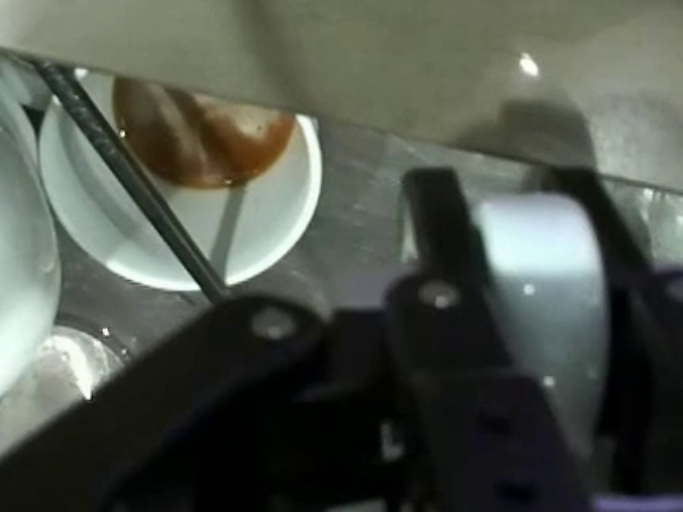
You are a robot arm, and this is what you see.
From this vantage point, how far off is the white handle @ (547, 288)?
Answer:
14.3 centimetres
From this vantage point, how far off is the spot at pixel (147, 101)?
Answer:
40.7 centimetres
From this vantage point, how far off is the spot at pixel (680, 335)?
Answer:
12.2 centimetres
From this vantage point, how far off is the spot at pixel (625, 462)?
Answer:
14.0 centimetres
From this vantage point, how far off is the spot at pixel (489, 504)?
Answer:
9.0 centimetres
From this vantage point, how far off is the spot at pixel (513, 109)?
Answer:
22.4 centimetres
